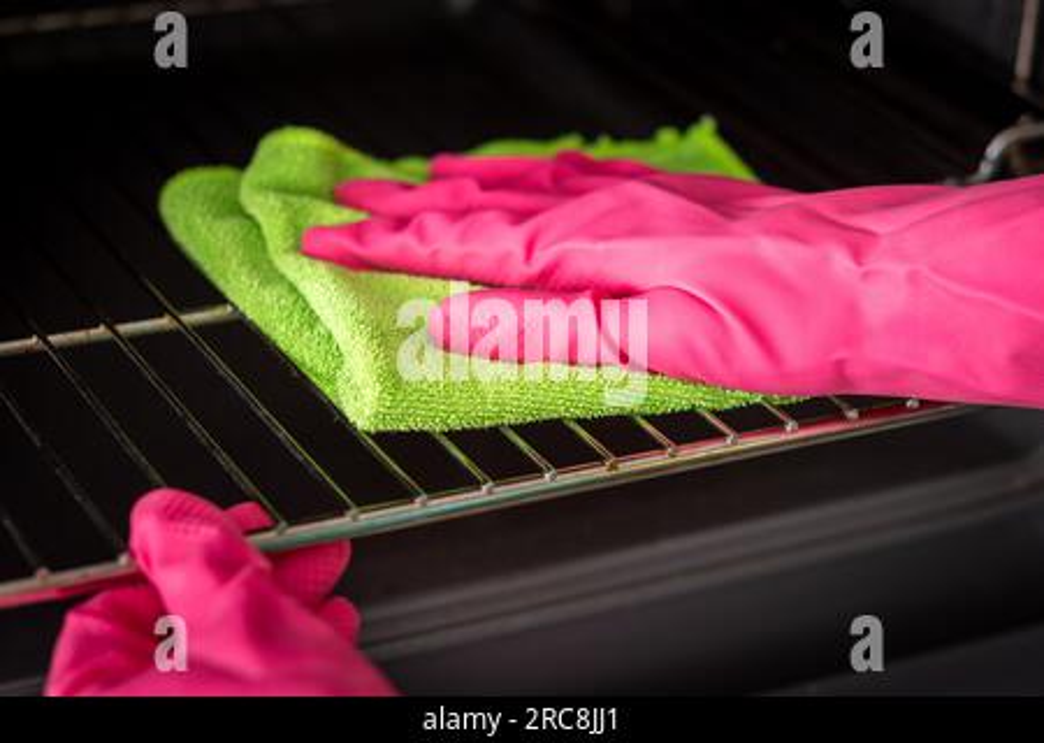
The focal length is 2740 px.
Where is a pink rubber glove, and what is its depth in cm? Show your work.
Pixel: (214, 611)
Endpoints: (70, 611), (358, 621)
Size in the image = √((358 - 70)² + (621 - 611)²) = 288 px
Real size ≈ 8.9 cm
Distance from the camera = focal length × real size / size in the image = 2740 × 8.9 / 288 = 84.7 cm
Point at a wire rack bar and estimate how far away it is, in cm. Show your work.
Pixel: (170, 393)
Endpoints: (45, 249), (284, 525)
Size in the image = √((284 - 45)² + (525 - 249)²) = 365 px
Real size ≈ 12.4 cm
Distance from the camera = focal length × real size / size in the image = 2740 × 12.4 / 365 = 93.1 cm
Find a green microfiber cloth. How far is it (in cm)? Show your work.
Pixel: (370, 303)
Endpoints: (170, 228), (759, 395)
Size in the image = √((759 - 170)² + (395 - 228)²) = 612 px
Real size ≈ 22.1 cm
Distance from the camera = focal length × real size / size in the image = 2740 × 22.1 / 612 = 98.9 cm
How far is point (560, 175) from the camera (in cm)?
106.6
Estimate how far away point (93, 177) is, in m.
1.18
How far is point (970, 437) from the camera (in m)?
1.07
